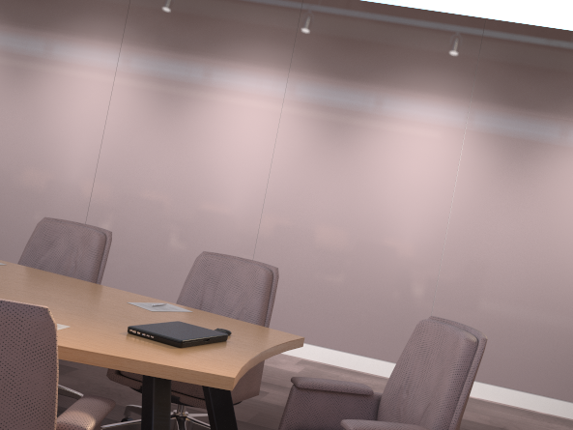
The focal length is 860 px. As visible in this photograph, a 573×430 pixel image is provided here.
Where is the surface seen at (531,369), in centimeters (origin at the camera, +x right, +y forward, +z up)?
(194, 676, -122)

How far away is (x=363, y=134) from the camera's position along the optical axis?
7.10 metres

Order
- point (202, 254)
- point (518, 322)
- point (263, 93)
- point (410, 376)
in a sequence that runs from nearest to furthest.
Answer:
point (410, 376) < point (202, 254) < point (518, 322) < point (263, 93)

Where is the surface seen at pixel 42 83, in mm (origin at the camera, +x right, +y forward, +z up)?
(-2183, 7794, 1185)

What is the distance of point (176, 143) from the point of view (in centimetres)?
749

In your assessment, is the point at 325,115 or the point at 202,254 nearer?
the point at 202,254

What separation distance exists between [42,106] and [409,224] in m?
3.45

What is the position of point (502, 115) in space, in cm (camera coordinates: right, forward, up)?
(176, 684, 81)

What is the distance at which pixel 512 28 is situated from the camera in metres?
6.83

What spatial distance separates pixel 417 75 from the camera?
7007 millimetres

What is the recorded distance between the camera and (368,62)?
280 inches

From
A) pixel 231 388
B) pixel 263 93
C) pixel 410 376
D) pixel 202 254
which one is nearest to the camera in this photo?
pixel 231 388

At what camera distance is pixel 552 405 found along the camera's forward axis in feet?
22.1

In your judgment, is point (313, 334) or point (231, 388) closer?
point (231, 388)

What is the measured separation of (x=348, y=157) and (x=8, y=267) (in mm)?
3610

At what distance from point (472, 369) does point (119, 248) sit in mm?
5005

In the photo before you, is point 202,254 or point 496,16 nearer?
point 202,254

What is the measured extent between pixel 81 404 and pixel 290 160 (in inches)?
191

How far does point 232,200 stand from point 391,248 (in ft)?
4.67

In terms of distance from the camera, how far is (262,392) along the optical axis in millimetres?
5759

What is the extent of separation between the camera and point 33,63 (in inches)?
308

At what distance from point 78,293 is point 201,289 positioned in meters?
0.86

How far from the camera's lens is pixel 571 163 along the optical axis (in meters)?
6.71
